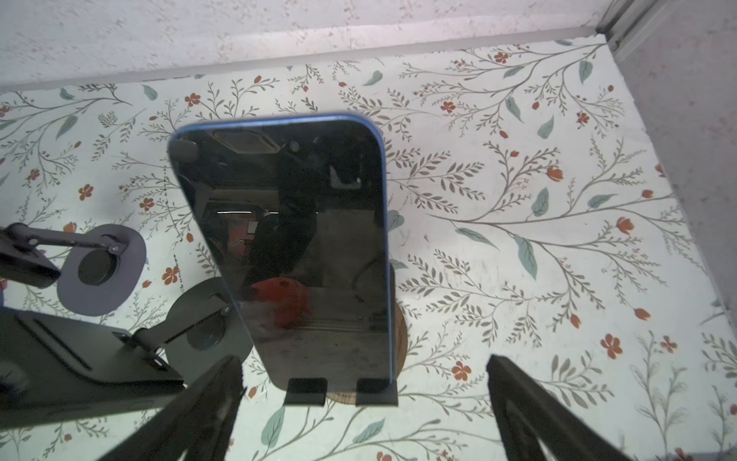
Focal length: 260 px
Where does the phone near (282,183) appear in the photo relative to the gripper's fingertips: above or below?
above
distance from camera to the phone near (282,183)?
8.7 centimetres
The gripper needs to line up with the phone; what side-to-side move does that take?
left 2.9 centimetres
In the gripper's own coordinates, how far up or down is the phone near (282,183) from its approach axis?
up 6.1 centimetres
